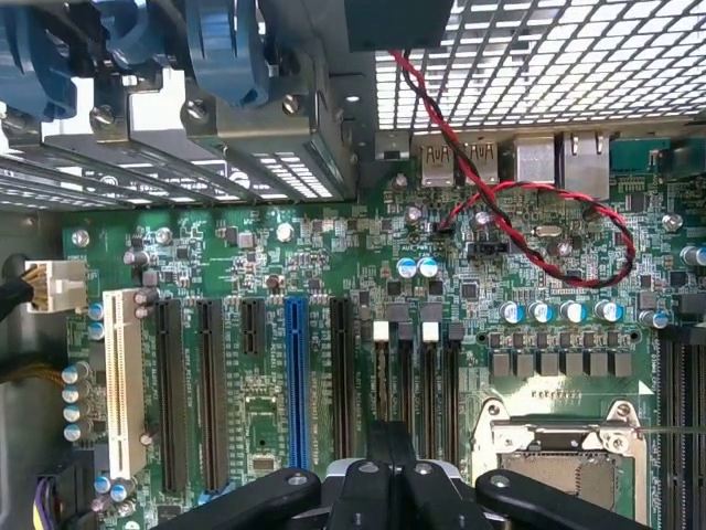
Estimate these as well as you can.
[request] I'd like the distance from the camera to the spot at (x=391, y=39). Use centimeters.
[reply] ~6.8 cm.
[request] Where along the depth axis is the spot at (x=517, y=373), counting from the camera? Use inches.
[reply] ~7.5 in.
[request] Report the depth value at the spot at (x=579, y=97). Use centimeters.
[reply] ~13.1 cm.
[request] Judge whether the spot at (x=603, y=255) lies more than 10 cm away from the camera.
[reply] Yes.
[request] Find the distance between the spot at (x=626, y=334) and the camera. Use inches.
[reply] ~7.5 in.
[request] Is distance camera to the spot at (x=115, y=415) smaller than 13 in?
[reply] Yes.
